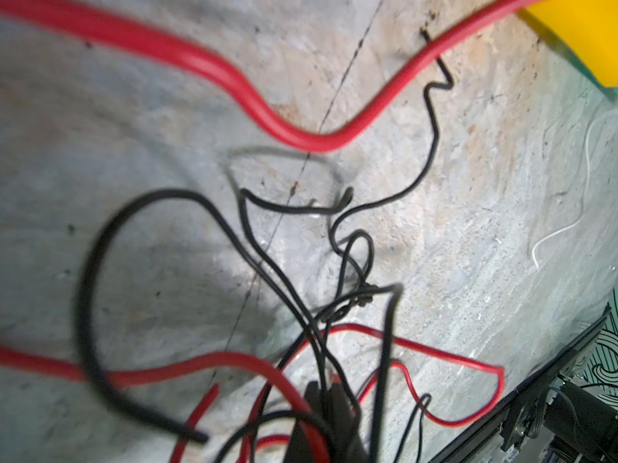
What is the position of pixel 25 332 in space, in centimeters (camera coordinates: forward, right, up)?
(6.4, -6.0, -2.0)

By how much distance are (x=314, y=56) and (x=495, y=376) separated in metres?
0.29

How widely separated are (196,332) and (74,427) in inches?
1.33

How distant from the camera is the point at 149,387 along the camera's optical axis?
8.3 centimetres

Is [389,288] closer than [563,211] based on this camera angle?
Yes

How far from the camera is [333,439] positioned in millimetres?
69

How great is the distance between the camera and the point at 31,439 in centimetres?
7.1

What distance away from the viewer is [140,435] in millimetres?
86

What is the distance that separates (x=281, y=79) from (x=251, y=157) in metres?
0.02

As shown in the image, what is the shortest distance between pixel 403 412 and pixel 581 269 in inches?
11.47

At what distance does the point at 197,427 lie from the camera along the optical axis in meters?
0.10

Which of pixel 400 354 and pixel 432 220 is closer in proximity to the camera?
pixel 432 220

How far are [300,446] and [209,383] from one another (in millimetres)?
39

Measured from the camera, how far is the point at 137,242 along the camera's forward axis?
0.07 meters

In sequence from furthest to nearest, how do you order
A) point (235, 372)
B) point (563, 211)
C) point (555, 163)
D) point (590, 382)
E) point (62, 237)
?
point (590, 382), point (563, 211), point (555, 163), point (235, 372), point (62, 237)

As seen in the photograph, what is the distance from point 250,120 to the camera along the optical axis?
7.5 cm

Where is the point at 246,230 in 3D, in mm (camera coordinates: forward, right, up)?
(84, -18, 0)

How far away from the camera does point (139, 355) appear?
3.09 inches

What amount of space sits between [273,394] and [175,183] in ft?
0.26

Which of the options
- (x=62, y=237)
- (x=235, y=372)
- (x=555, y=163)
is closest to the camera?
(x=62, y=237)

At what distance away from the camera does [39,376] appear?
0.222ft

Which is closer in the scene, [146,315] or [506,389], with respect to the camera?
[146,315]

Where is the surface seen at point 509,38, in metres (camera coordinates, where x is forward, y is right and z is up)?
(0.121, 0.087, 0.078)
